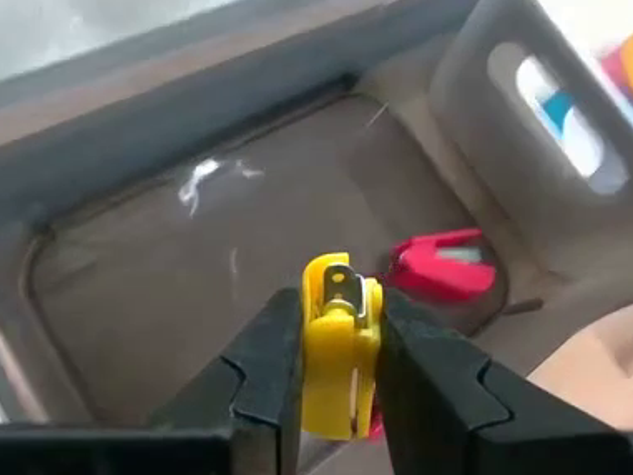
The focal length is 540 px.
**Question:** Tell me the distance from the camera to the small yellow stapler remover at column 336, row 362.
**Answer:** 9.7 cm

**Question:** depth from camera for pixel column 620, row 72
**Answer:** 27.0 cm

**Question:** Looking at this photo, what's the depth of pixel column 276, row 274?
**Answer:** 21.3 cm

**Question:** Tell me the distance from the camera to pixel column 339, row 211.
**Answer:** 23.1 cm

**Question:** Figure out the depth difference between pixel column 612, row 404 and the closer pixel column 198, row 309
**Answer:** 4.4 cm

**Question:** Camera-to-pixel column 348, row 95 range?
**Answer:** 24.8 cm

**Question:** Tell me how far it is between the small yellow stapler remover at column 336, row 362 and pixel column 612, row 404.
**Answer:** 20.1 cm

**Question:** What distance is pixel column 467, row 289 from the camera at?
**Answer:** 22.1 cm

